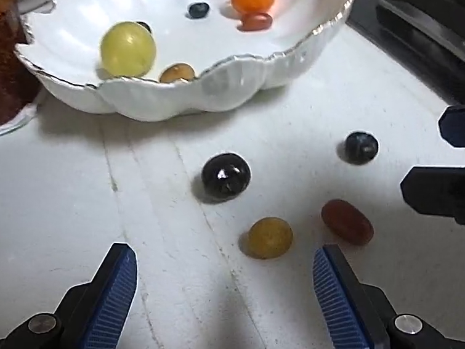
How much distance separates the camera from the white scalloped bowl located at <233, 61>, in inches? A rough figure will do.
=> Maybe 8 inches.
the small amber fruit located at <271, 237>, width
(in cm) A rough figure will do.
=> It's about 2 centimetres across.
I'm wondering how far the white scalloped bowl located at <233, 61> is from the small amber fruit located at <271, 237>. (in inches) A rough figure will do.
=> Estimated: 4 inches.
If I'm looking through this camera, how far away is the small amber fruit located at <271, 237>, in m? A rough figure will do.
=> That's 0.19 metres.
